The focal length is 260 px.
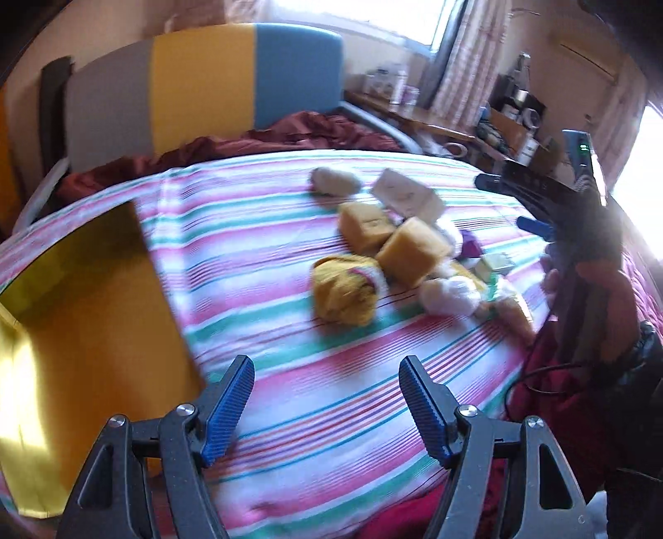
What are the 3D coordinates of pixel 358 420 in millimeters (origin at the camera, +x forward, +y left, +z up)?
(175, -25, -101)

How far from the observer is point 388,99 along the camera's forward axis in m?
1.02

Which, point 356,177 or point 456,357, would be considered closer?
point 456,357

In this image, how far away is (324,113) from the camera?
0.86 meters

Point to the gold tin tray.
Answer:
(83, 315)

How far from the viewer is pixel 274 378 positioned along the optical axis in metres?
0.18

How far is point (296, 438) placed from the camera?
160 millimetres

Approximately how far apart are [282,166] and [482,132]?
1705 mm

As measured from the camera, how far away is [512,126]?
1336 millimetres

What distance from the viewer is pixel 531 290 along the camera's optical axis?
323mm

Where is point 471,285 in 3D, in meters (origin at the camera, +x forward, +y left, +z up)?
(0.237, -0.154, 0.003)

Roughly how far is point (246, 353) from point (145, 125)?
0.91m

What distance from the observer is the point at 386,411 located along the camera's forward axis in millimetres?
182

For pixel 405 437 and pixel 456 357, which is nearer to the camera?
pixel 405 437

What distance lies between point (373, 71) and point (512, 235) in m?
1.27

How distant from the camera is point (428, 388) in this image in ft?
0.28

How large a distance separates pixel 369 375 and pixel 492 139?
1883 mm

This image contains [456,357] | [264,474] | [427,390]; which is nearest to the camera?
[427,390]
